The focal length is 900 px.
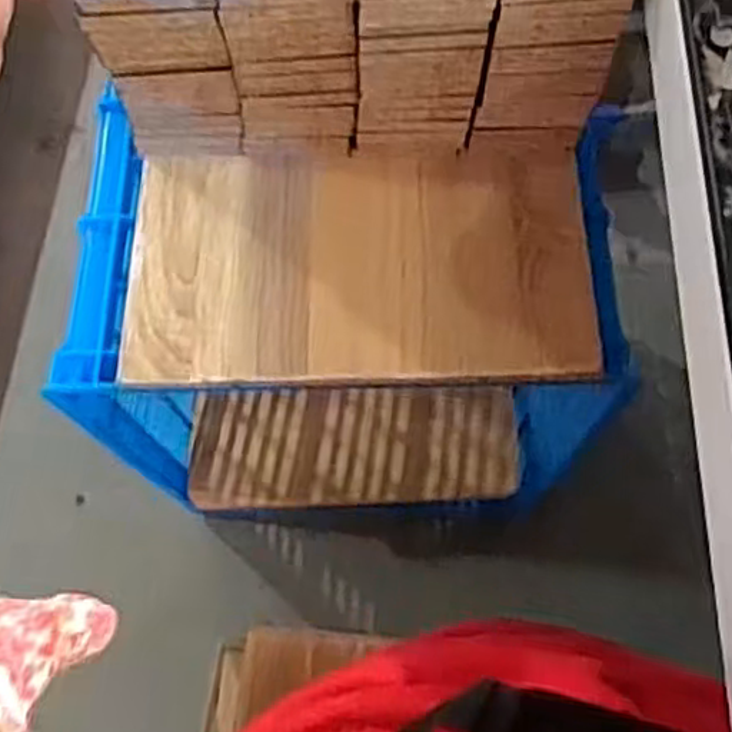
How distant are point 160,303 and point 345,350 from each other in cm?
15.0

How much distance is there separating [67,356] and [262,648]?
0.894 feet

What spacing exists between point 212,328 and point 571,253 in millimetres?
289

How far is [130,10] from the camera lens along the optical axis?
1.860 ft

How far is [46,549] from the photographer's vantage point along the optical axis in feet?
4.490

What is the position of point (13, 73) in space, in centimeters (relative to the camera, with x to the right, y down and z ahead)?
(-52.4, -43.8, 129.3)

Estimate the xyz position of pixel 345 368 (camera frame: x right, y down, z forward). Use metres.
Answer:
(-0.016, -0.003, 0.706)

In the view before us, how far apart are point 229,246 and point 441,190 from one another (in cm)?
18.1

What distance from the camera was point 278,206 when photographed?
2.439 feet

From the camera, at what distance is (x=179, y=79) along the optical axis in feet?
2.122

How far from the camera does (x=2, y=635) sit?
0.255 m

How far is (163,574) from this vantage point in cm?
143.8

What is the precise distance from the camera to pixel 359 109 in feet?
2.223

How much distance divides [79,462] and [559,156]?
933 millimetres

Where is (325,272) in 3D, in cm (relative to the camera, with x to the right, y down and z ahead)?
(-3.2, -7.9, 72.3)

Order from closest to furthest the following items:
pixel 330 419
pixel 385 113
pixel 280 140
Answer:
1. pixel 385 113
2. pixel 280 140
3. pixel 330 419

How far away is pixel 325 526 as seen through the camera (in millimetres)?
1341

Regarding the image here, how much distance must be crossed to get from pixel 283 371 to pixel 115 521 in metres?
0.811

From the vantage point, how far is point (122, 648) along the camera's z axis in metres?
1.401

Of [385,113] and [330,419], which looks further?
[330,419]

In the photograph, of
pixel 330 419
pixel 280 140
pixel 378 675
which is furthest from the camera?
pixel 330 419

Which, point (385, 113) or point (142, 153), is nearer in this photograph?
point (385, 113)
